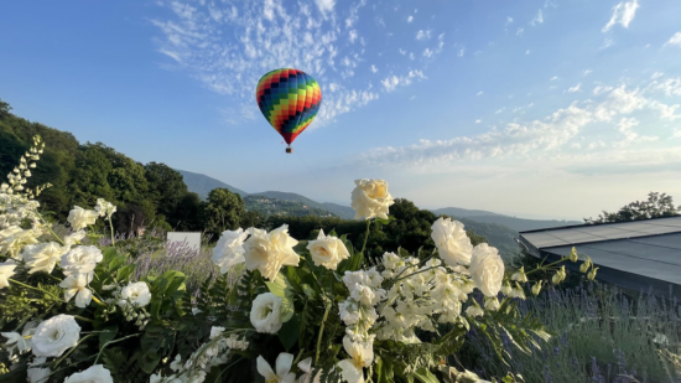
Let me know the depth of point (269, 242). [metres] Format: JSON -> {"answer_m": 0.724}
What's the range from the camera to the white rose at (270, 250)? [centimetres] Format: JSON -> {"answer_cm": 72.4}
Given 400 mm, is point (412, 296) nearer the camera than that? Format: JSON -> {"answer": false}
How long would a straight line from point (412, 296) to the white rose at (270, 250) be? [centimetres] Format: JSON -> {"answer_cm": 29.6}
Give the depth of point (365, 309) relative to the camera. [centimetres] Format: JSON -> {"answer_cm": 72.4}
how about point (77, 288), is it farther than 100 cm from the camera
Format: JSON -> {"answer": false}
